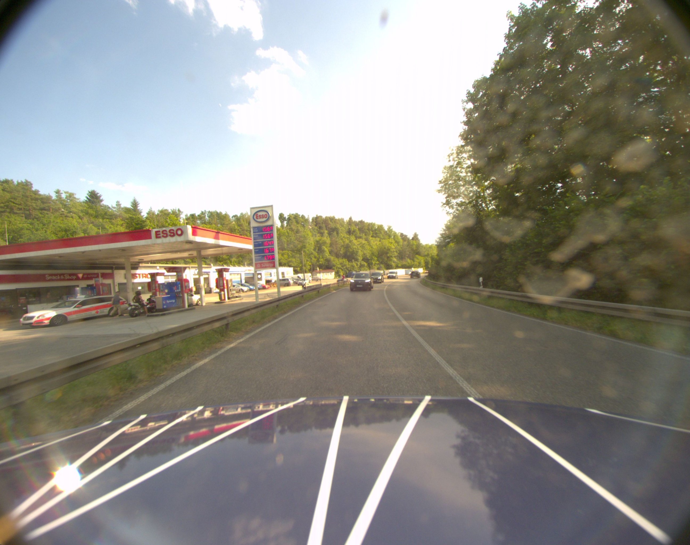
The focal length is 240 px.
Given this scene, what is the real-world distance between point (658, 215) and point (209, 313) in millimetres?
20756

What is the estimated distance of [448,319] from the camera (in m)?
8.62

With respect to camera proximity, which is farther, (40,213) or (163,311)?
(40,213)

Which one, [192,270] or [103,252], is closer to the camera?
[103,252]

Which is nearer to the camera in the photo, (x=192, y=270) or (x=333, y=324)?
(x=333, y=324)

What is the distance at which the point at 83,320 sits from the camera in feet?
50.2

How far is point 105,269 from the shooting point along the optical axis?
2350 cm

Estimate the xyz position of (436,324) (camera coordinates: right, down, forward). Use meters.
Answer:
(2.94, 1.58, 7.85)

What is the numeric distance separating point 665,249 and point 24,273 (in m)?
34.5

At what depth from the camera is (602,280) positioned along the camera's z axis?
25.8 feet

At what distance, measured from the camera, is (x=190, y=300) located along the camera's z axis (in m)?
20.0

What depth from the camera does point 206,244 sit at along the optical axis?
52.4ft

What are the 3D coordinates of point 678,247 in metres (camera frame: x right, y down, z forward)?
(8.33, -0.68, 6.08)

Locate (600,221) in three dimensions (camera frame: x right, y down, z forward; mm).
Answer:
(8798, -1852, 8388)

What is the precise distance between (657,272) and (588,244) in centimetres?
275

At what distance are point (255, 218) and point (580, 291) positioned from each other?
17462 millimetres

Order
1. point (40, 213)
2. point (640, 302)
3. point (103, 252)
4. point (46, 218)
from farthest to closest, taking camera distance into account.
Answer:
point (40, 213)
point (46, 218)
point (103, 252)
point (640, 302)

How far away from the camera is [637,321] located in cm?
545

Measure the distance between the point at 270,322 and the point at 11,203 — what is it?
4351 inches

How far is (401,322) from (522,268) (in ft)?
23.2

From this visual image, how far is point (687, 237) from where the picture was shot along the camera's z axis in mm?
5938

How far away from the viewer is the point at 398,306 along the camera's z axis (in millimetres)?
12055

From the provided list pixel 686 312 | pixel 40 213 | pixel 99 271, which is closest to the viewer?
pixel 686 312
